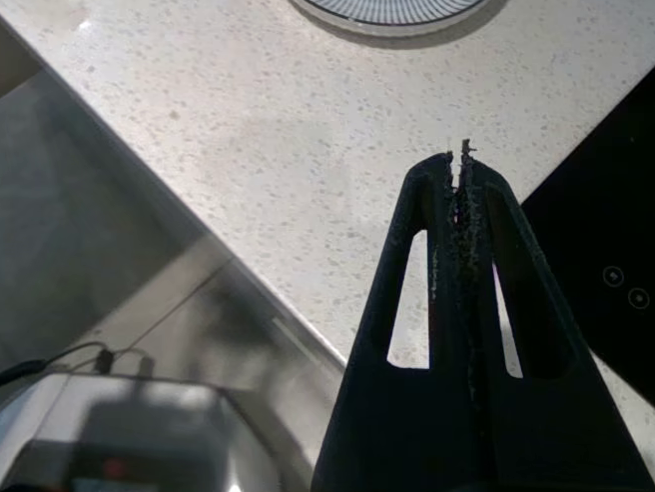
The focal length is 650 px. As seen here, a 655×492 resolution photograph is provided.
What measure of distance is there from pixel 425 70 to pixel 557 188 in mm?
118

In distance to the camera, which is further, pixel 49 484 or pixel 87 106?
pixel 49 484

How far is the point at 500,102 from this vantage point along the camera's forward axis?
1.363ft

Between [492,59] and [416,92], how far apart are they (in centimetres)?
6.0

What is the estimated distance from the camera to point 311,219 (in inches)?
15.41

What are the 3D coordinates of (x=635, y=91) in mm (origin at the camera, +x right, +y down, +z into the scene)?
(207, -104, 412)

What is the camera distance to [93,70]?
43.1 centimetres

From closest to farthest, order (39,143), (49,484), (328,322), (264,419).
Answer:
(328,322), (49,484), (264,419), (39,143)

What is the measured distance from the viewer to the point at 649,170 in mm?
391

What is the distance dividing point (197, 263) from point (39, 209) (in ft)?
1.10

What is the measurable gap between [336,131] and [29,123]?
3.821 ft

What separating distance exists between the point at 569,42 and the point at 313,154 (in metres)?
0.20

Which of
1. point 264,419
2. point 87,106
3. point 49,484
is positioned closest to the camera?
point 87,106

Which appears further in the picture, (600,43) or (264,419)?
(264,419)

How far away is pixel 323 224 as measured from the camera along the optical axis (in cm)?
39.0

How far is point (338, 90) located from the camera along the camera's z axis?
421mm

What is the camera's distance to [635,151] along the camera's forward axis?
1.300ft

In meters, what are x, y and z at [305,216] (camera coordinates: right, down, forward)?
(-0.012, -0.018, 0.392)

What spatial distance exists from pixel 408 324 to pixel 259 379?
885mm

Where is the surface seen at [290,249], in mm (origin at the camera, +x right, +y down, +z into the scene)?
(-21, 1, 385)

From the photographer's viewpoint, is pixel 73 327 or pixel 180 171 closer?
pixel 180 171

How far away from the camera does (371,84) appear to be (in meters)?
0.42

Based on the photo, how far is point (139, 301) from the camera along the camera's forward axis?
4.092 feet
